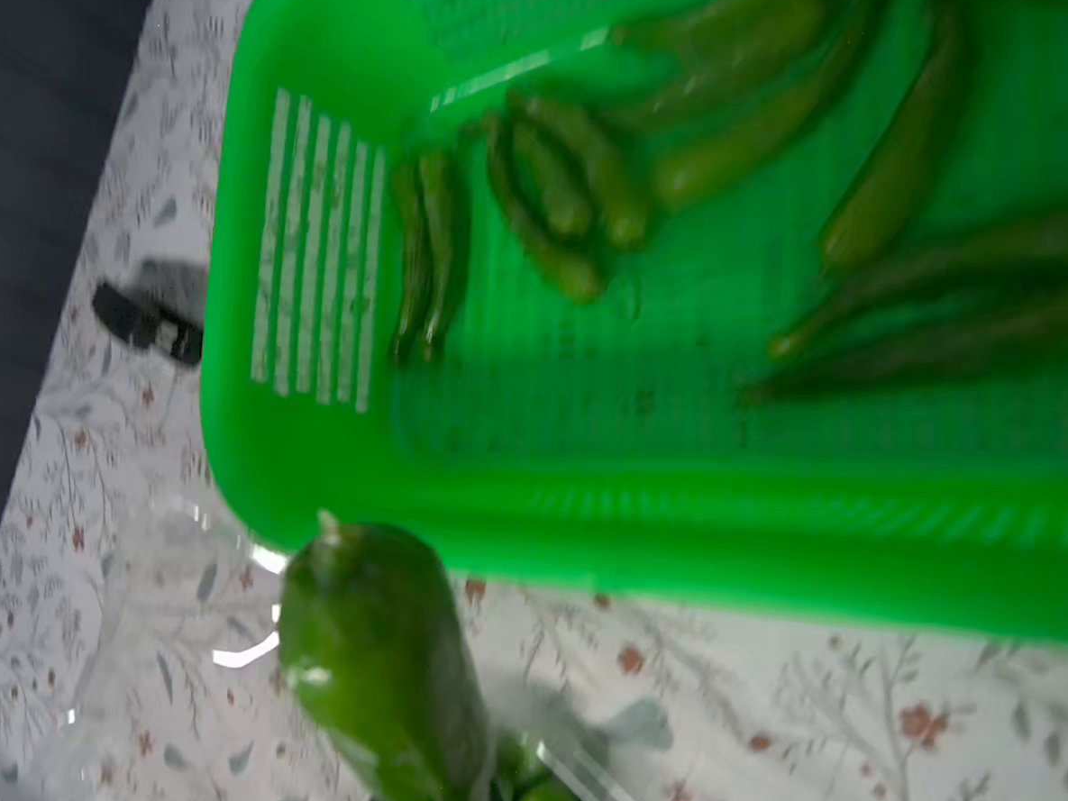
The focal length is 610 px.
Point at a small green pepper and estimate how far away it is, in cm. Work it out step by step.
Position in the image: (565, 265)
Opposite edges: (487, 138), (588, 302)
Size in the image = √((588 − 487)² + (302 − 138)²) = 193 px
Physical size ≈ 9.2 cm
Distance from the camera = focal length × physical size ÷ size in the image = 610 × 9.2 ÷ 193 = 29.1 cm
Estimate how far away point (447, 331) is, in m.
0.312
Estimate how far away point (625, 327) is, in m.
0.265
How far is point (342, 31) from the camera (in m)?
0.294
